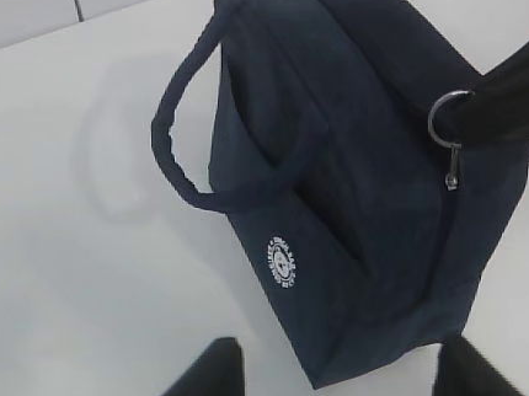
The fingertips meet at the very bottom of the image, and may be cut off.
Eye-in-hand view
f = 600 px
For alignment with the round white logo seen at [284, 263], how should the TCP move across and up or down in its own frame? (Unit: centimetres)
Left by 3.2 centimetres, down by 9.2 centimetres
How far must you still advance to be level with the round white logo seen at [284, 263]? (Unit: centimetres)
25.0 centimetres
